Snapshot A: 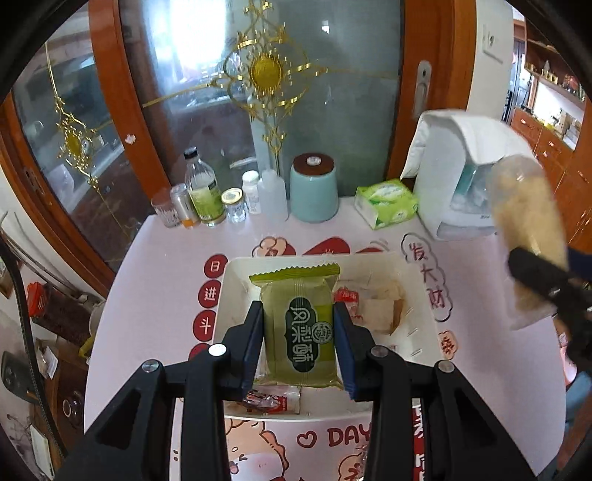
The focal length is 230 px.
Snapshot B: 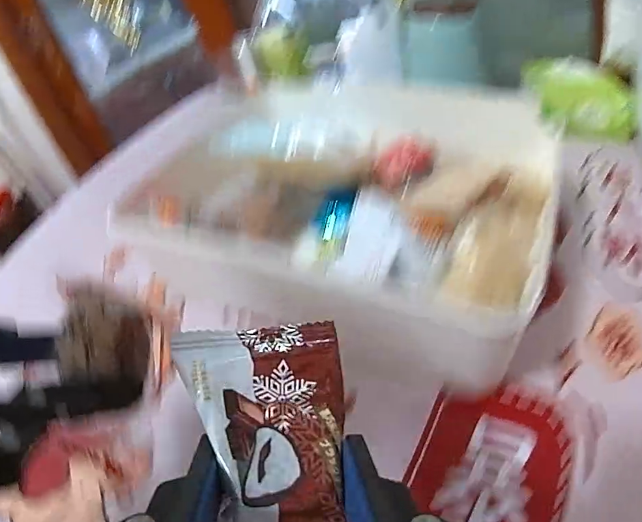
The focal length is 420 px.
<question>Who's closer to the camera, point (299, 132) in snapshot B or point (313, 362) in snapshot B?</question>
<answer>Point (313, 362) in snapshot B</answer>
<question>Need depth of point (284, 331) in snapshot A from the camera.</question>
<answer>Approx. 106 mm</answer>
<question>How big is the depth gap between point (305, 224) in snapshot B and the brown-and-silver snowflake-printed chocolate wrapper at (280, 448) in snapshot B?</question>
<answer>Approx. 258 mm</answer>
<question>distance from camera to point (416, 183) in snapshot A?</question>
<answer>Approx. 486 mm</answer>
